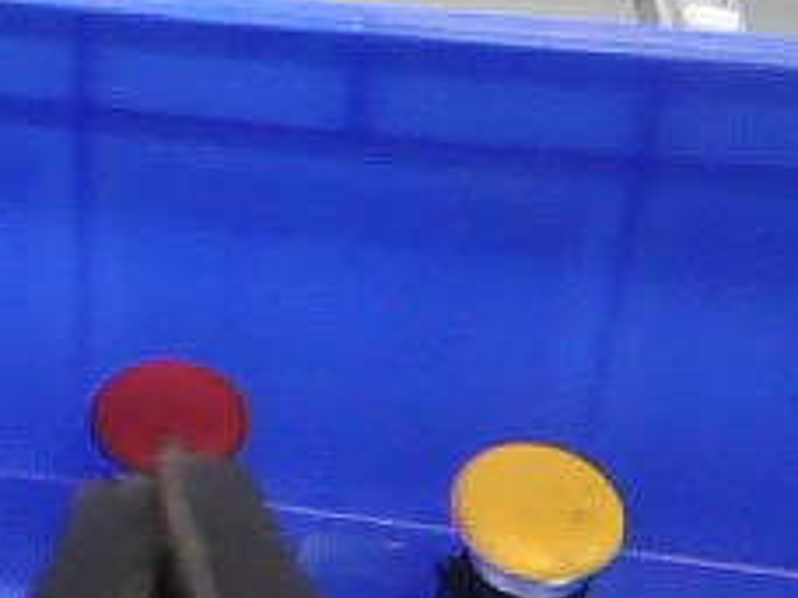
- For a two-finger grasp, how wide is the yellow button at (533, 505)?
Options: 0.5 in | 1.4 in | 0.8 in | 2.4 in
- 1.4 in
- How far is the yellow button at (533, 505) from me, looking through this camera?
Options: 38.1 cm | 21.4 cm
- 38.1 cm
